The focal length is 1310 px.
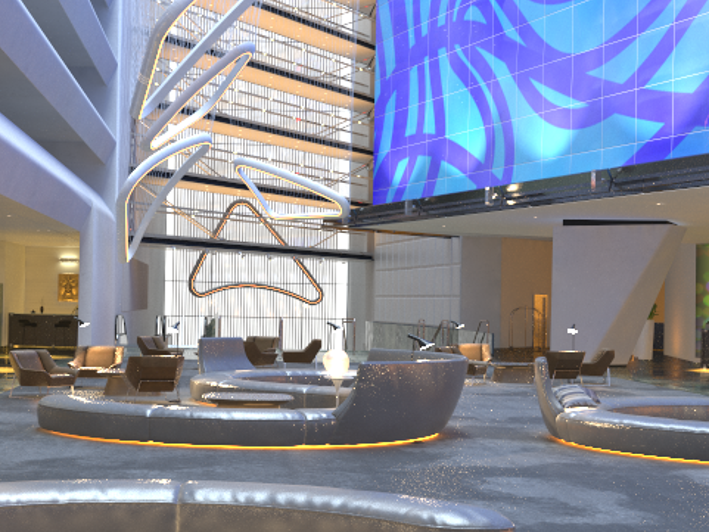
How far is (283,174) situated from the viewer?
1678 inches

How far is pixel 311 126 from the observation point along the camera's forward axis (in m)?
59.4

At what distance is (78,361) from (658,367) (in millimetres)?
19149

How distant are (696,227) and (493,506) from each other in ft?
96.1

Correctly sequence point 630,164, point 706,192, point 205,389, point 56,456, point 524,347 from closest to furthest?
1. point 56,456
2. point 205,389
3. point 706,192
4. point 630,164
5. point 524,347

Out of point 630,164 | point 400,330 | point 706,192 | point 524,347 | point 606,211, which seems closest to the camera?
point 706,192

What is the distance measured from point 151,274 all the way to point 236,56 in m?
30.6

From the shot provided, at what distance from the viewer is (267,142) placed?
59.4 m

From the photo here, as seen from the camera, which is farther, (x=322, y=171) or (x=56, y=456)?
(x=322, y=171)

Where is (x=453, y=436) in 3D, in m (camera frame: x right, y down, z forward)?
(1.22, 2.13, 16.40)

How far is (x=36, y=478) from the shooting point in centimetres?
1162

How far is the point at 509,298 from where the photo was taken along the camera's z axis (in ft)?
168

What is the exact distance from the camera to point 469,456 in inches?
566

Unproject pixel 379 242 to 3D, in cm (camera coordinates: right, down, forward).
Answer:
(117, -113, 6329)

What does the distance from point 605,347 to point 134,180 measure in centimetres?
1384

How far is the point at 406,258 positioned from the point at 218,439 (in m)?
44.3

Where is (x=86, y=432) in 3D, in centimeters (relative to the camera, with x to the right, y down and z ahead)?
(-309, 192, 1483)

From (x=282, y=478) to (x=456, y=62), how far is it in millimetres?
29426

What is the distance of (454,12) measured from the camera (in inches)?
1590

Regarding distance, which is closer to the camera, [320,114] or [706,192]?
[706,192]

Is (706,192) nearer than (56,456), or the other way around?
(56,456)

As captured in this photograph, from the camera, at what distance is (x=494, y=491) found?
1170 centimetres

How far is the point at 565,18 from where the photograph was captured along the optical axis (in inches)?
1361
